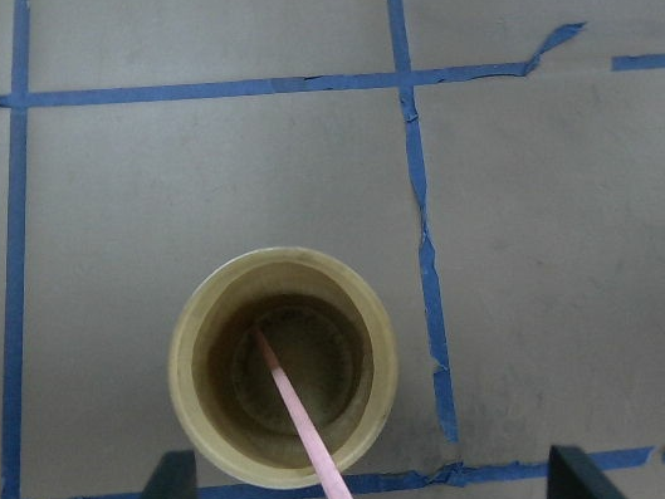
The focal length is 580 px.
[request] On which side, left or right, of the fingers is the tan wooden cup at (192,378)?
[reply] left
[request] Tell me which way, left or right, the TCP should go for the pink chopstick.
[reply] left
[request] How far does the arm still need to advance before the fingertips are even with the tan wooden cup in cm?
[reply] roughly 5.5 cm
[request] How far should the fingers shift up or down, in the wrist frame, to be in line with the tan wooden cup in cm?
[reply] 0.8 cm up
